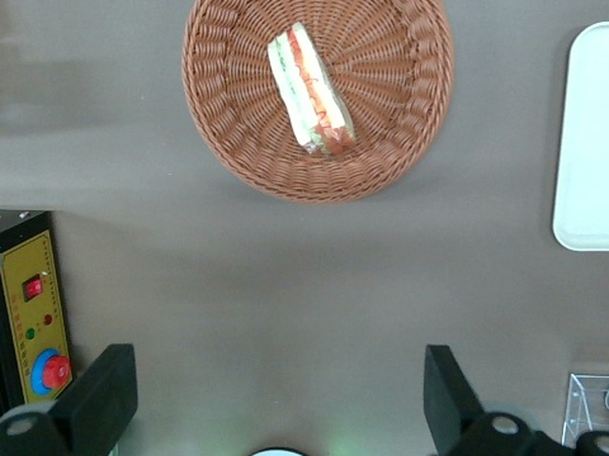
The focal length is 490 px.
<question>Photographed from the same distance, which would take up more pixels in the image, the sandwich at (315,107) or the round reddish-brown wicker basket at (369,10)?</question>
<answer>The round reddish-brown wicker basket</answer>
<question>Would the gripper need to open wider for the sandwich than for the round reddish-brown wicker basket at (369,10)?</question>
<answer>No</answer>
